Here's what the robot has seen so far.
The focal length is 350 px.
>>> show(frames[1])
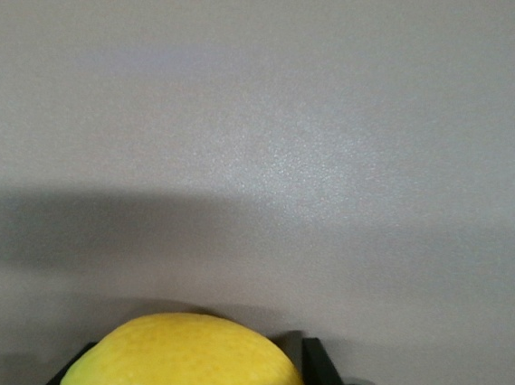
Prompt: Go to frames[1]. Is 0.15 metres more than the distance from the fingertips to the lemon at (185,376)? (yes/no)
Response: Yes

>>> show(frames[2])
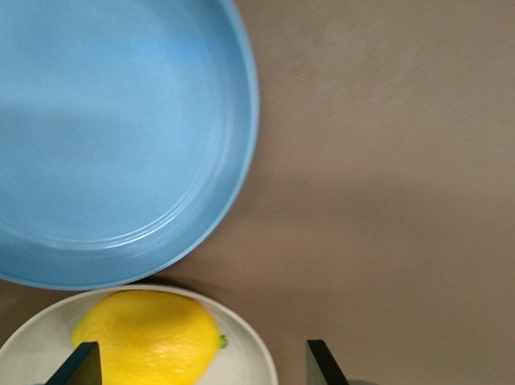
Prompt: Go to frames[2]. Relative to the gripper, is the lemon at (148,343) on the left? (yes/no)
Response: Yes

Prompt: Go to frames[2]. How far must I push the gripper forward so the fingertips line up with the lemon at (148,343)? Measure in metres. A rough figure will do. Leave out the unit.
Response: 0.04

